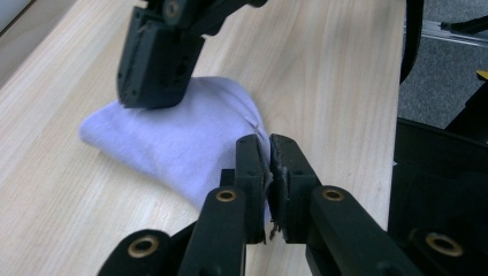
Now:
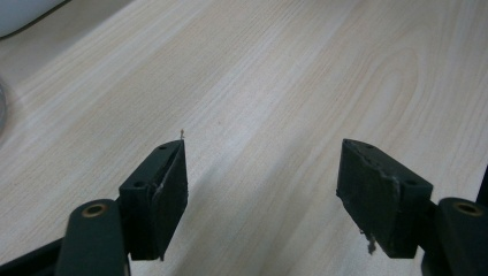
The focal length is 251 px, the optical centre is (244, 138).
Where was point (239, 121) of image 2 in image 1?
out of view
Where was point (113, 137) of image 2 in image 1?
out of view
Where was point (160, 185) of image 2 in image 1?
on the gripper
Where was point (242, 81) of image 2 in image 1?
out of view
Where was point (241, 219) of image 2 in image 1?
out of view
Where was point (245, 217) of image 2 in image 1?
out of view
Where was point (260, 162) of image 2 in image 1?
out of view
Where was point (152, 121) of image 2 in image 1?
out of view
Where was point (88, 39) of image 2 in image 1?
out of view
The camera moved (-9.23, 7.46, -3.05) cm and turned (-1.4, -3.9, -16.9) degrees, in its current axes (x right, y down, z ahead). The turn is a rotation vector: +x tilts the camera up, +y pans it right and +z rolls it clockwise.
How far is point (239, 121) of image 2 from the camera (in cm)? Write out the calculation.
Same point in image 1: out of view, so can't triangulate
Depth ~ 13.6 cm
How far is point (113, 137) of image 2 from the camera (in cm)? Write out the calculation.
Same point in image 1: out of view, so can't triangulate
Depth ~ 12.8 cm
